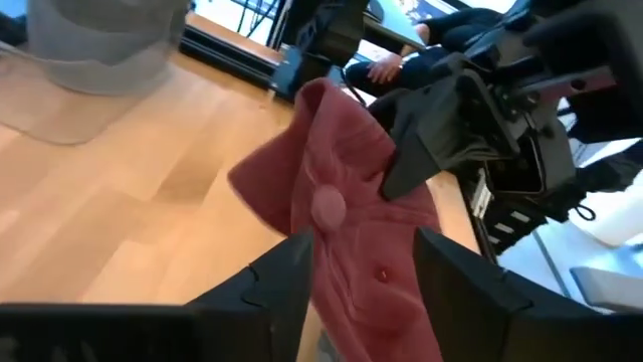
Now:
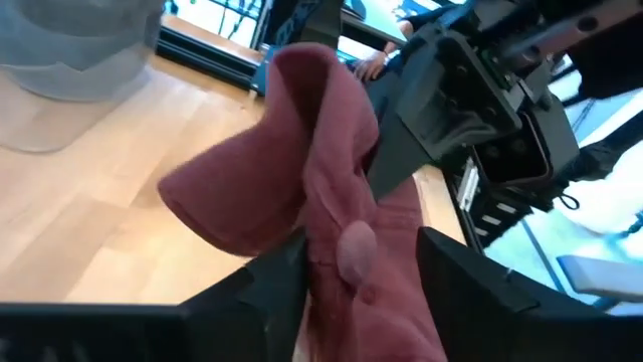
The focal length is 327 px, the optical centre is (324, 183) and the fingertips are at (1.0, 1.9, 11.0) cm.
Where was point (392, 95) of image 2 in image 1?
[416, 113]
